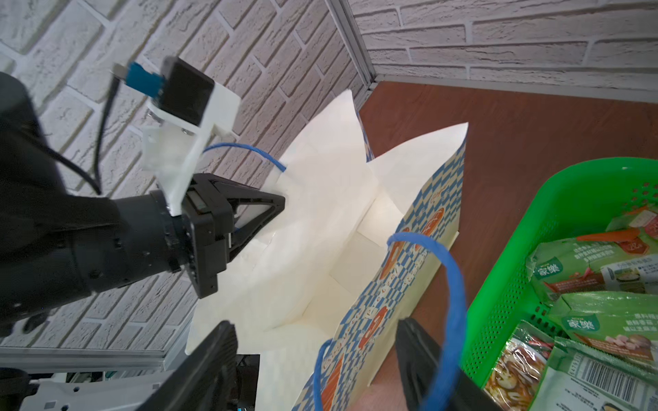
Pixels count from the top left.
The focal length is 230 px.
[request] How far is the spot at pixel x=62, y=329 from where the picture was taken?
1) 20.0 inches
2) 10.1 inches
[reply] 1
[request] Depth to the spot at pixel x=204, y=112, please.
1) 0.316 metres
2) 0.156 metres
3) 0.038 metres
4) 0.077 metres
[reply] 2
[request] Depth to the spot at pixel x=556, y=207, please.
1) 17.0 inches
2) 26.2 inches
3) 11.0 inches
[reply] 3
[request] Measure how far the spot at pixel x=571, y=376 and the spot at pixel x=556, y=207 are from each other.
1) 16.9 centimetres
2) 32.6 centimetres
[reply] 1
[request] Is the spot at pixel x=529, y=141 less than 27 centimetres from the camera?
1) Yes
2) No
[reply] 2
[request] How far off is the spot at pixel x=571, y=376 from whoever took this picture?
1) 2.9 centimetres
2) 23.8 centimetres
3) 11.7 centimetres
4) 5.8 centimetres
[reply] 2
